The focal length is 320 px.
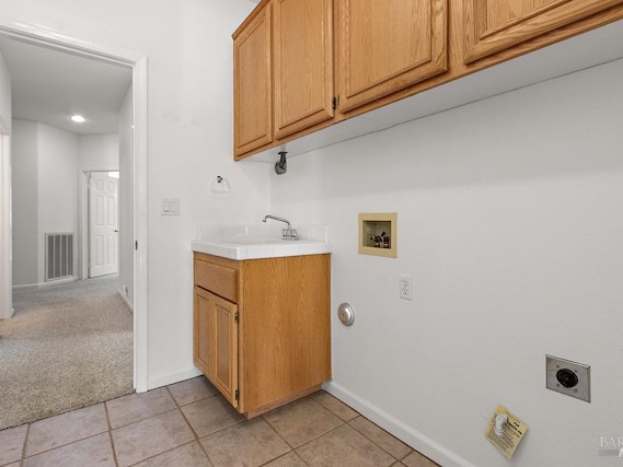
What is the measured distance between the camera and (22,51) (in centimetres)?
293

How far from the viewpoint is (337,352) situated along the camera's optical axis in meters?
1.86

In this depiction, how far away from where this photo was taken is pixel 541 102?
107cm

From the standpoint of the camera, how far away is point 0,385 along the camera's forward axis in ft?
6.36

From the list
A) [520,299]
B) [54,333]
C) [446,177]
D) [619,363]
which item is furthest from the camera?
[54,333]

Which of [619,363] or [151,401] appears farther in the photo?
[151,401]

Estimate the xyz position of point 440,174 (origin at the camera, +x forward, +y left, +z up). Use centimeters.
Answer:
(135, -55, 25)

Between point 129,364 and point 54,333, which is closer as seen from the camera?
point 129,364

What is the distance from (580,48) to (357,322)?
140 cm

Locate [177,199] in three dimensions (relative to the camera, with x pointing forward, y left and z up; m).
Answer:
(2.06, 0.87, 0.22)

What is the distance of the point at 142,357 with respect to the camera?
193 centimetres

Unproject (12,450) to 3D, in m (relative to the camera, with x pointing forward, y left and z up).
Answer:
(1.40, 1.34, -0.97)

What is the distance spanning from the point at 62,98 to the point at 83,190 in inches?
75.5

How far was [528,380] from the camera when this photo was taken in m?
1.10

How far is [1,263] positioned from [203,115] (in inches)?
113

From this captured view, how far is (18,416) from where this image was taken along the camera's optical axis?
5.37 feet

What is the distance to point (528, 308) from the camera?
1099 millimetres

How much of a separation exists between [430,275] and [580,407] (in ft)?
2.03

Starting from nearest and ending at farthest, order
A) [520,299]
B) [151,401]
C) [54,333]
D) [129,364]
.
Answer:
[520,299] → [151,401] → [129,364] → [54,333]

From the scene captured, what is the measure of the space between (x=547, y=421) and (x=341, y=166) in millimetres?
1409

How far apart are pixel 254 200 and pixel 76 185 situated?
4.70m

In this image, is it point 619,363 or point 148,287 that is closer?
point 619,363

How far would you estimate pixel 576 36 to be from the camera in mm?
793
